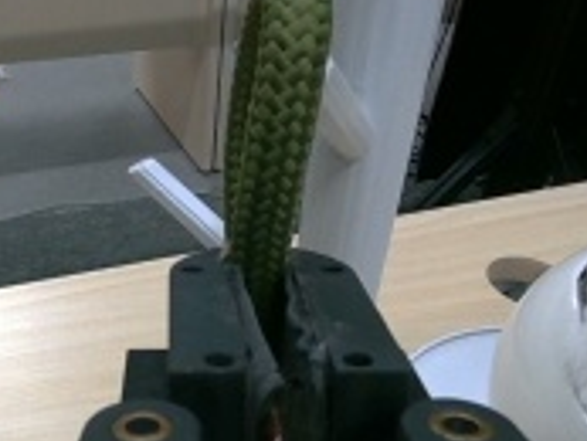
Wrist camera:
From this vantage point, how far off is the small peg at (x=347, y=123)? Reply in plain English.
That's 5.4 in.
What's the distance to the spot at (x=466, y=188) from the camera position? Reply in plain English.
It's roughly 60.3 in from the lens.
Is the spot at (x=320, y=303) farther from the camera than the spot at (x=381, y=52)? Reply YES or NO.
NO
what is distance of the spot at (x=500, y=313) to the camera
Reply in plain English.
Roughly 16.5 in.
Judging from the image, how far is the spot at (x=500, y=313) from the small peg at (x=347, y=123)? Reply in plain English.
roughly 12.1 in
